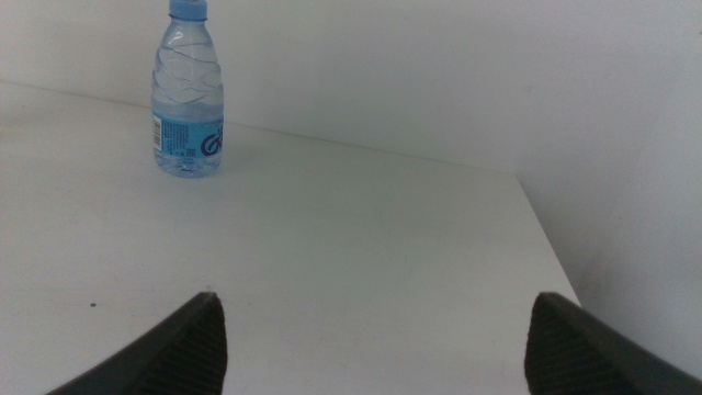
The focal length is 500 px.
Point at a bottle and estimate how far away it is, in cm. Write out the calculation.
Position in the image: (187, 82)
Edges: (153, 88), (222, 88)
Size in the image = 222 - 153 = 69 px
Real size: about 6.3 cm
Distance from the camera = focal length * real size / size in the image = 500 * 6.3 / 69 = 45.7 cm
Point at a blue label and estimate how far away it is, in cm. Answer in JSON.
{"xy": [183, 138], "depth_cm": 48.2}
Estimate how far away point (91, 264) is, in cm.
36.2
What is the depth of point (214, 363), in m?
0.109
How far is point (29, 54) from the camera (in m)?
0.614
